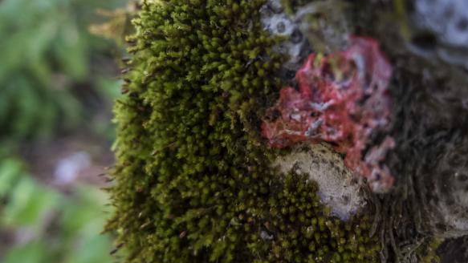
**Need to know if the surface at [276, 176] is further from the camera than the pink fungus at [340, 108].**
yes

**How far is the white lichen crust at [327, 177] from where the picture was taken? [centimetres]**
12.0 cm

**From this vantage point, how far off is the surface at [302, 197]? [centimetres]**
12.1 cm

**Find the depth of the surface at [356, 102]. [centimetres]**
9.8 cm

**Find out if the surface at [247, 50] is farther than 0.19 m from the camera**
no

